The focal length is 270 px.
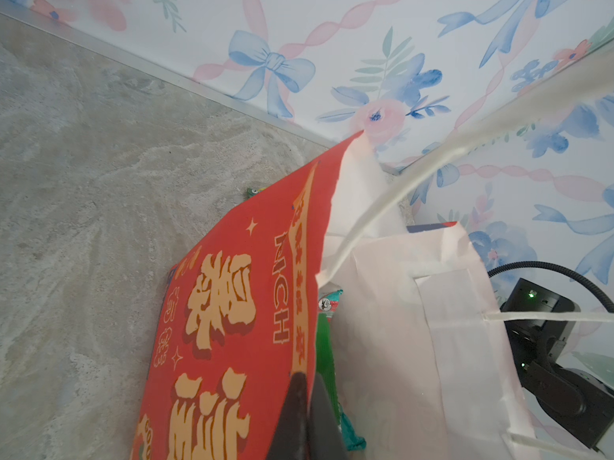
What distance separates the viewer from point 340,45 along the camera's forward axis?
42.7 centimetres

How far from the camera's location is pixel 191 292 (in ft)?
0.579

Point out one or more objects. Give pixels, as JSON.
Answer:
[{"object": "inner wall", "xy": [387, 339]}, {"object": "white cord handle", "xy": [392, 197]}]

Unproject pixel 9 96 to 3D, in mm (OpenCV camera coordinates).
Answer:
(-295, -125, 269)

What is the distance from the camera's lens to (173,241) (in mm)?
318

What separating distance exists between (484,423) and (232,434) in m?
0.166

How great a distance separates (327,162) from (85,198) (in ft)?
0.949

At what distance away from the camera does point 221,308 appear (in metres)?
0.135

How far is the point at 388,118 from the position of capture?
591 mm

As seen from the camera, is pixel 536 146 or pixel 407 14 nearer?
pixel 407 14

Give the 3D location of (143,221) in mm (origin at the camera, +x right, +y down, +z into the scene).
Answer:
(-187, -9, 306)

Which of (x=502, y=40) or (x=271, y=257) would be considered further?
(x=502, y=40)

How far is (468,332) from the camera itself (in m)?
0.186

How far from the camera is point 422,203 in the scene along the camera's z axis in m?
0.772

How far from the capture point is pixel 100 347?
0.247m

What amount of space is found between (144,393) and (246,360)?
0.195m

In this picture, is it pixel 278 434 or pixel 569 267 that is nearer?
pixel 278 434

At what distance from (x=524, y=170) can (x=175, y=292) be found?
28.63 inches
